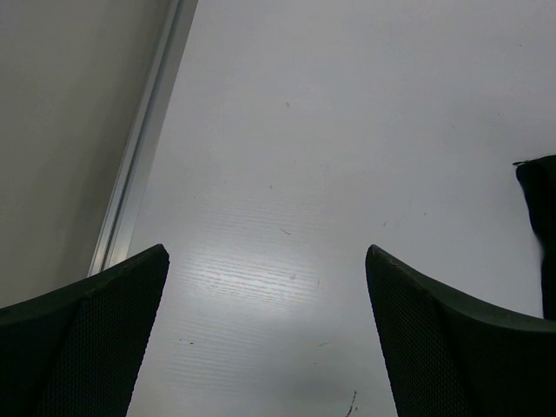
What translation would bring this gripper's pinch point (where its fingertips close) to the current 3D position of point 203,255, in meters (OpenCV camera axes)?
(-0.077, 0.033, 0.234)

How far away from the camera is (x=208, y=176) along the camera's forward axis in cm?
41.0

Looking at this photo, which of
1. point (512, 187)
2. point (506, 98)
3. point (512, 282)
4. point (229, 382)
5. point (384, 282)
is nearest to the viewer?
point (384, 282)

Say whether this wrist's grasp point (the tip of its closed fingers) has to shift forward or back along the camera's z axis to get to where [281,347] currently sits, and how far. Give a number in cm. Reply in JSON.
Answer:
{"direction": "forward", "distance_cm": 20.7}

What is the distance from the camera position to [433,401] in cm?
8.3

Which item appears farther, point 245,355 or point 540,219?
point 540,219

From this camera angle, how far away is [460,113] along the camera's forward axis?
437 millimetres

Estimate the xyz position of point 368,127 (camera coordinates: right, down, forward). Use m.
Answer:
(0.115, -0.107, 0.431)

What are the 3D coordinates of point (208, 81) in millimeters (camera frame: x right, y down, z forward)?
(-92, -172, 448)

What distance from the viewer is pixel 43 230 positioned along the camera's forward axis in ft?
1.270

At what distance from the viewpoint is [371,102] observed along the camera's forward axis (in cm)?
44.0

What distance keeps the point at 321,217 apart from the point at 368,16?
30.6cm

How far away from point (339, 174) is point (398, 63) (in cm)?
18.4

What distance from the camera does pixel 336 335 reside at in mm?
361

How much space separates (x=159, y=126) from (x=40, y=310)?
15.32 inches

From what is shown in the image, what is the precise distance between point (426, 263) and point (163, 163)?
0.329 meters

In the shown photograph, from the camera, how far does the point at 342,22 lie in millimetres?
477

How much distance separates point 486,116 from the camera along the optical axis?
0.436m

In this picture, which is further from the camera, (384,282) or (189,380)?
(189,380)

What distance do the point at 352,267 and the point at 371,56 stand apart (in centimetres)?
28.7

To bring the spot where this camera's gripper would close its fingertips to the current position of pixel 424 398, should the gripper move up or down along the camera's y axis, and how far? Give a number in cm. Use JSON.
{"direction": "down", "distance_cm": 3.2}

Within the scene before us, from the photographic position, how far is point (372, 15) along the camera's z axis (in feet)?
1.578

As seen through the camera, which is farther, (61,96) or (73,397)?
(61,96)

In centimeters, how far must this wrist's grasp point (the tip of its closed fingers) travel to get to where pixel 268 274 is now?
23.5

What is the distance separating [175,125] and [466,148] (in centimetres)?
36.6

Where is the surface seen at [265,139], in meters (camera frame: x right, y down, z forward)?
(-0.016, -0.090, 0.425)

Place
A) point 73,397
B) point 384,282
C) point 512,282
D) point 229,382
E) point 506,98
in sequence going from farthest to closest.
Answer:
point 506,98 > point 512,282 > point 229,382 > point 384,282 > point 73,397
